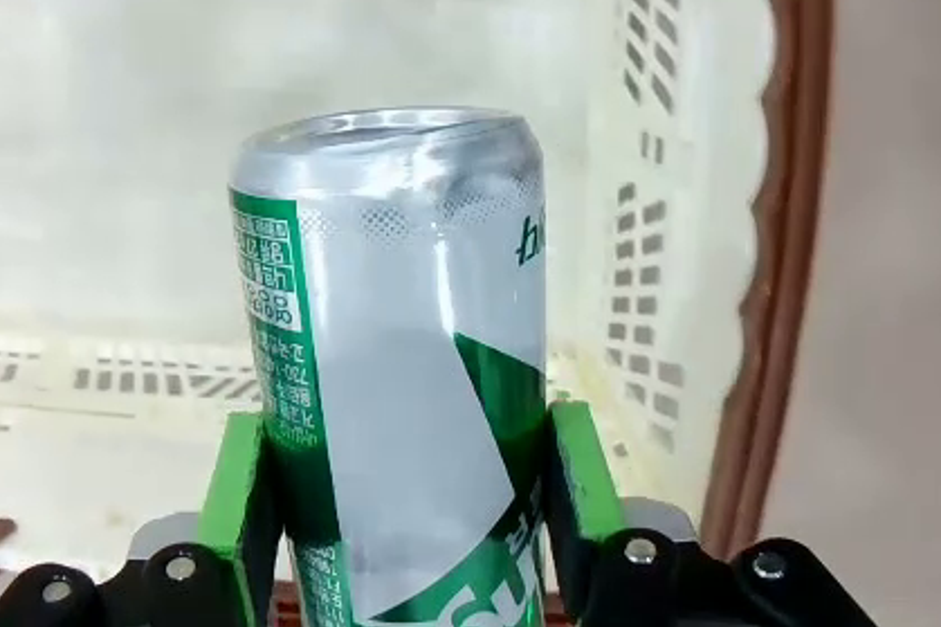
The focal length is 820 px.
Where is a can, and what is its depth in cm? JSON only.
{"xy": [391, 230], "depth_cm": 11.3}
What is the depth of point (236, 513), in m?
0.11
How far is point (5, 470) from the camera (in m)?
0.27
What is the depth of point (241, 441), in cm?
13.5
